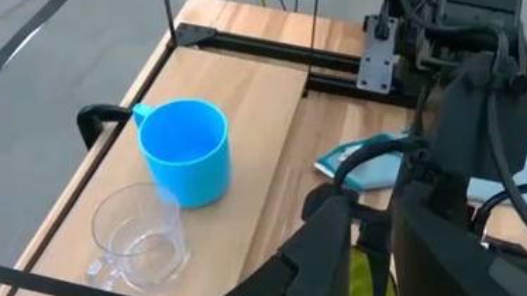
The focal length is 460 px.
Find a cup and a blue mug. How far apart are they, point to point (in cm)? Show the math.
Cup: pixel (137, 224), depth ≈ 48.5 cm
Blue mug: pixel (181, 126), depth ≈ 52.7 cm
Gap in the image plane ≈ 11.1 cm
Depth gap = 52.7 - 48.5 = 4.2 cm
Distance = sqrt(gap in the image plane^2 + depth gap^2) = sqrt(11.1^2 + 4.2^2) = 11.9 cm
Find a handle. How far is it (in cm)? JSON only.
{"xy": [106, 261], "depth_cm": 47.2}
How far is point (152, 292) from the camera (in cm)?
46.4
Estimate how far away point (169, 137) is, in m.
0.52
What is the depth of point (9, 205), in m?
1.45
